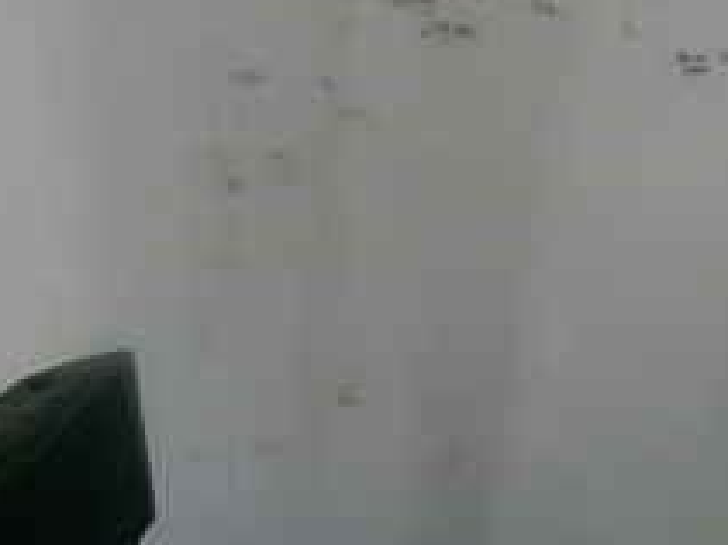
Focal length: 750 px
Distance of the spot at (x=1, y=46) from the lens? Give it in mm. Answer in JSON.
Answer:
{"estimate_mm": 232}
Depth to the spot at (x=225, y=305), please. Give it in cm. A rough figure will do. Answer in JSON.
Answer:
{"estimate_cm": 24}
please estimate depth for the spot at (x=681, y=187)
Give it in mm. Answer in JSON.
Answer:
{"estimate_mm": 211}
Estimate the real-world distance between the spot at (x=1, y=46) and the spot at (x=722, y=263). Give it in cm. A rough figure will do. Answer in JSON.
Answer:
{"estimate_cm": 22}
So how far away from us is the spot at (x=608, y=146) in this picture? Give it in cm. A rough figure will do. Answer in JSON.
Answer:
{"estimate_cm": 21}
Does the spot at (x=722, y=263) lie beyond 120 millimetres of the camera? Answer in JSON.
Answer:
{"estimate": true}
